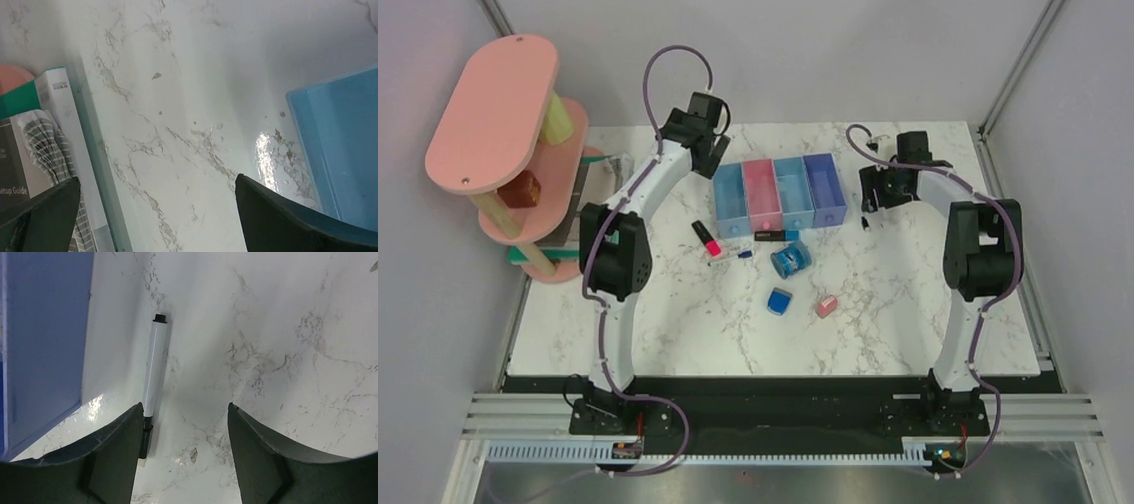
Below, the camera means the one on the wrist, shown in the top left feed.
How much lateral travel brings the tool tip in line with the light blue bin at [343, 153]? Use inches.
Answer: right: 5.7 in
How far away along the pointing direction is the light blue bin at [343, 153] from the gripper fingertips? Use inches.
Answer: around 1.9 in
